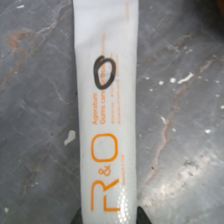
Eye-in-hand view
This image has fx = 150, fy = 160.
How far forward must the end effector still travel before its fingertips draw even with the toothpaste tube @ 106,107 (centimetres)?
1.9cm
How far must the end effector travel sideways and vertically to aim directly at the toothpaste tube @ 106,107 (centimetres)?
Left by 0.2cm, up by 5.8cm
